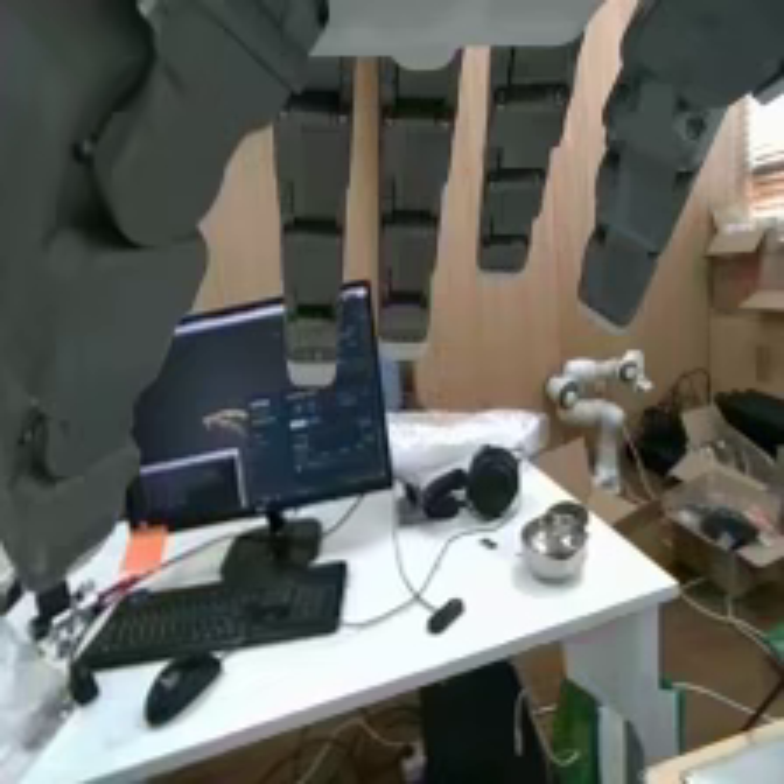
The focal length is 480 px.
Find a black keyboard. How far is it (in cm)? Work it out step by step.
Location: (292, 603)
Opposite edges: (99, 634), (341, 597)
Size in the image = sqrt((341 - 99)^2 + (634 - 597)^2) = 245 px
True size: about 43.0 cm
Distance from the camera = focal length * true size / size in the image = 480 * 43.0 / 245 = 84.2 cm
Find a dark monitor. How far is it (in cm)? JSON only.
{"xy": [225, 432], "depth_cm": 97.0}
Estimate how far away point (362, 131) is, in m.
2.61
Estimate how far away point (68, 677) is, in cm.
74.2
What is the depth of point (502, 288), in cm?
263.6
